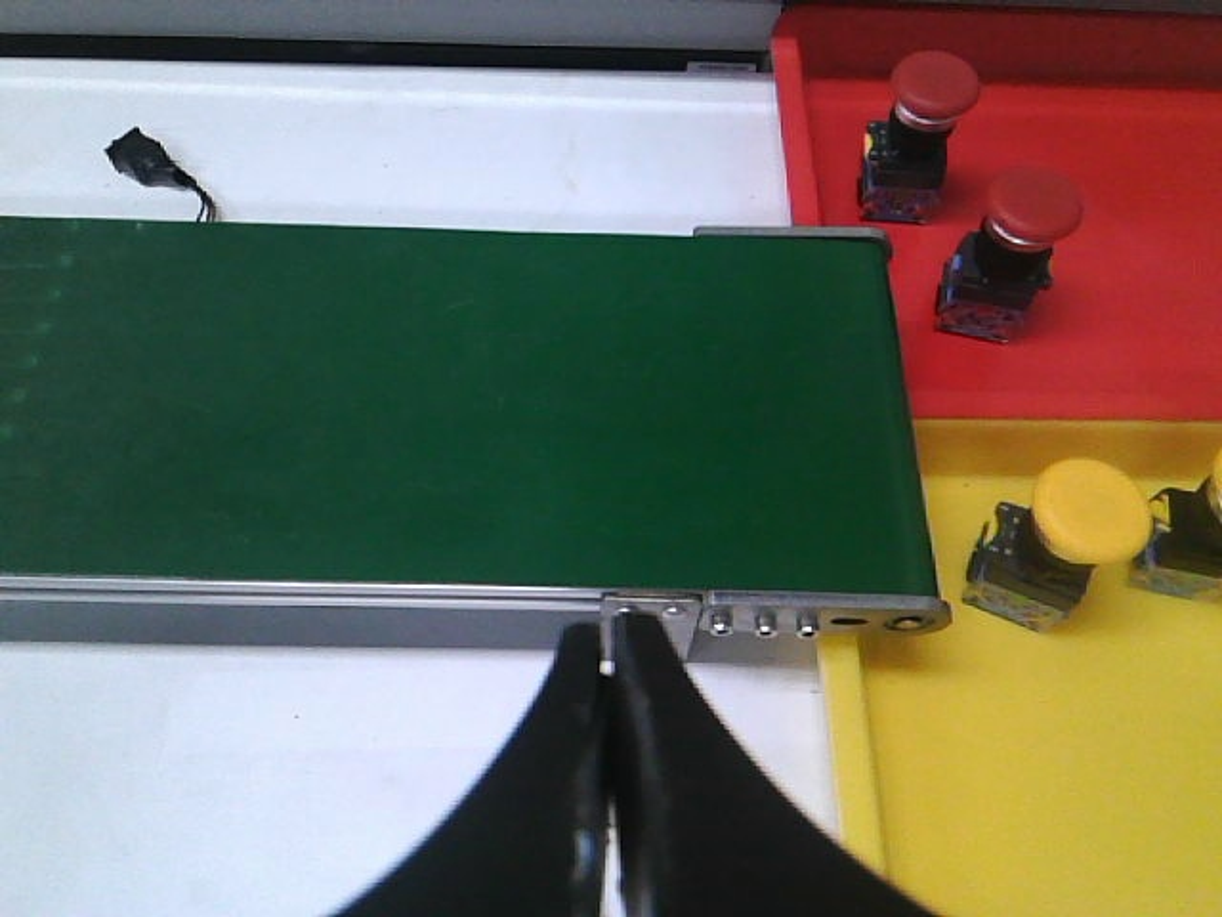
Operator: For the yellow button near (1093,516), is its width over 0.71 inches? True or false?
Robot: True.
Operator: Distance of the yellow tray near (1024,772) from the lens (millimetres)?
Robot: Roughly 337 millimetres from the viewpoint.
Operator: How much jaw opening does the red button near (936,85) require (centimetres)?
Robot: It measures about 3.6 centimetres.
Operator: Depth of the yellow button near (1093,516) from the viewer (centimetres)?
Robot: Roughly 30.6 centimetres from the viewpoint.
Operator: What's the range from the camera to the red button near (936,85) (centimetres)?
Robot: 40.5 centimetres, roughly.
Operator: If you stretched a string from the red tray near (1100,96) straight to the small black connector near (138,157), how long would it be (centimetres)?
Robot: Looks like 49.7 centimetres.
